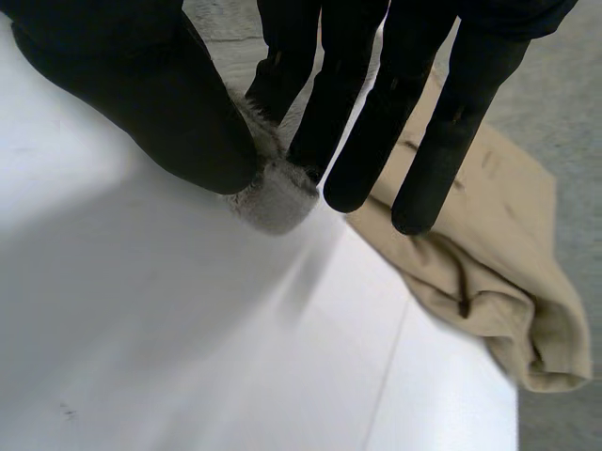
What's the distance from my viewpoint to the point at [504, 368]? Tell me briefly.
In this image, the depth of the point at [504, 368] is roughly 11.1 in.

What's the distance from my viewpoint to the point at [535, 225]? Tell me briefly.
In this image, the depth of the point at [535, 225] is roughly 12.2 in.

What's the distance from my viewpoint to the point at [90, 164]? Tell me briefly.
In this image, the depth of the point at [90, 164] is roughly 6.3 in.

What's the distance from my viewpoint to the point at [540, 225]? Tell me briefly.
In this image, the depth of the point at [540, 225] is roughly 12.6 in.

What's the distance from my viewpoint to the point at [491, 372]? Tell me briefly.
In this image, the depth of the point at [491, 372] is roughly 10.8 in.

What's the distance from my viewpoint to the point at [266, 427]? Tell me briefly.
In this image, the depth of the point at [266, 427] is roughly 6.5 in.

